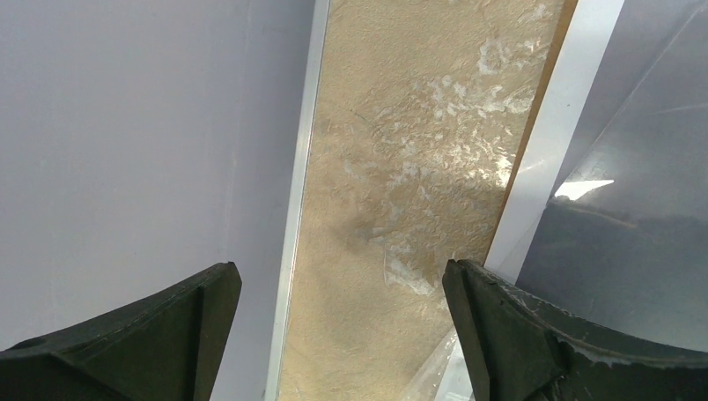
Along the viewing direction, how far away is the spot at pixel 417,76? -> 0.151 m
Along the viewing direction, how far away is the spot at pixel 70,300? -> 0.150 m
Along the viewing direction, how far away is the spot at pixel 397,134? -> 0.158 m
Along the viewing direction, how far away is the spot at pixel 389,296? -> 0.168 m
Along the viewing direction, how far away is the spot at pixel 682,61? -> 0.108 m
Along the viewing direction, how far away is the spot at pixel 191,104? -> 0.170 m
